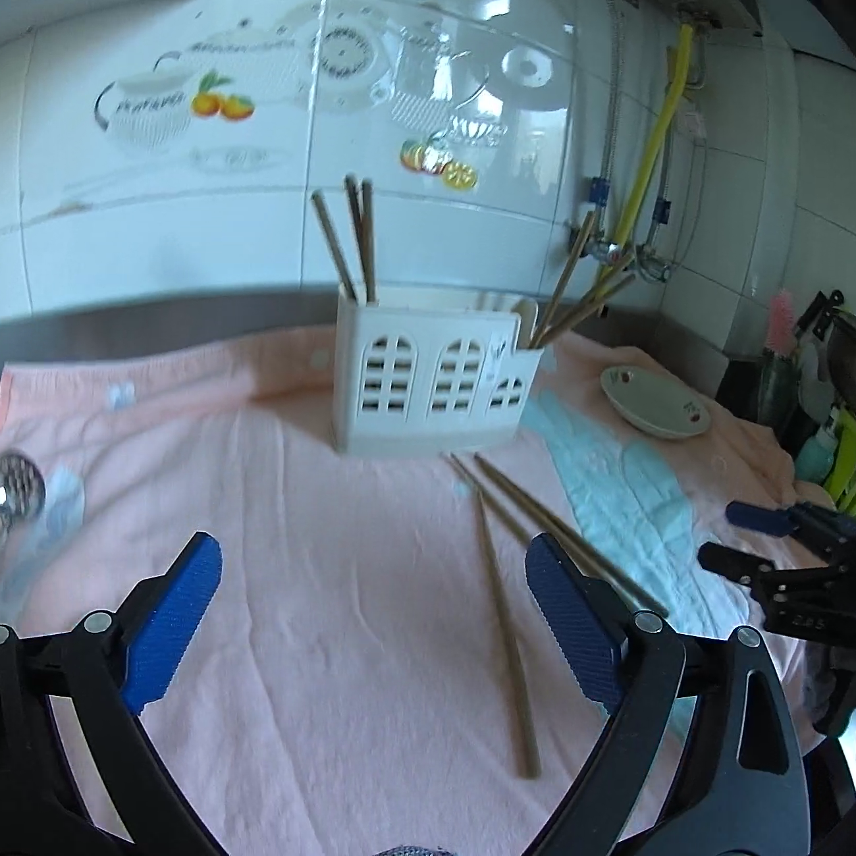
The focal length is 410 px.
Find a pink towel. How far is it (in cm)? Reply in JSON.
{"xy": [334, 708], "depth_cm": 18.1}
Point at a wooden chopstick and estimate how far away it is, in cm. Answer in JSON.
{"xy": [342, 268], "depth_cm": 27.3}
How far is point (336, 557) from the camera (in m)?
0.271
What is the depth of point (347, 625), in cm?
22.7
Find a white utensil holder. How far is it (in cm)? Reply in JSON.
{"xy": [433, 369], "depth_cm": 33.1}
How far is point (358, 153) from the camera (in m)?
0.357
